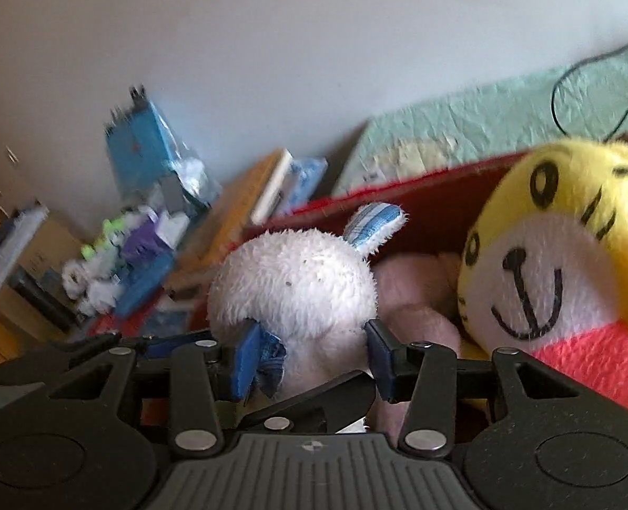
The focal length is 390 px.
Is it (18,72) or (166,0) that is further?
(18,72)

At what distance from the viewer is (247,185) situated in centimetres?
62.7

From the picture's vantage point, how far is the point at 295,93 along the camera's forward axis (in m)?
0.666

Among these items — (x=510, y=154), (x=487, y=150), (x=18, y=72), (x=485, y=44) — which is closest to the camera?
(x=510, y=154)

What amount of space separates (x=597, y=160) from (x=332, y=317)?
0.118m

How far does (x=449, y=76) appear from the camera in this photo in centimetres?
54.1

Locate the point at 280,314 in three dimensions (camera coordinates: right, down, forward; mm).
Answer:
(-12, 21, 134)

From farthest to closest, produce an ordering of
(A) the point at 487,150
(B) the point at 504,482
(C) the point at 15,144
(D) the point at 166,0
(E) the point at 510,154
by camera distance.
(C) the point at 15,144 → (D) the point at 166,0 → (A) the point at 487,150 → (E) the point at 510,154 → (B) the point at 504,482

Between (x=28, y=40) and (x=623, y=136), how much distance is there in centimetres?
123.6

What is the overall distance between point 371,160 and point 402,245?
1.029 feet

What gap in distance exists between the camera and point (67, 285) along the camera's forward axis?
2.922 ft

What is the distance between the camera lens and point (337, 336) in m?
0.137

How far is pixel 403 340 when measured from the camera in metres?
0.186

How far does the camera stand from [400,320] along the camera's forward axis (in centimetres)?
19.7

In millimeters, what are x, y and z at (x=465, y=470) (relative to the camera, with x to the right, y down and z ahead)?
(23, 33, 50)

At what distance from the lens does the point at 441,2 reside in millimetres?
456

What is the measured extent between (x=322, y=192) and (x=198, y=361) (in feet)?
2.218

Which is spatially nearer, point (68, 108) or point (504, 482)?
point (504, 482)

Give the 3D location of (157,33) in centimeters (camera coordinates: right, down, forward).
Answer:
(-31.4, -43.4, 64.3)

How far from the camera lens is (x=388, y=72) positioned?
57.4 centimetres

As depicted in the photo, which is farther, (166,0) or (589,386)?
(166,0)

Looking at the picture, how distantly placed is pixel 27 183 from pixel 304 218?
1672 millimetres

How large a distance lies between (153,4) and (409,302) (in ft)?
2.388
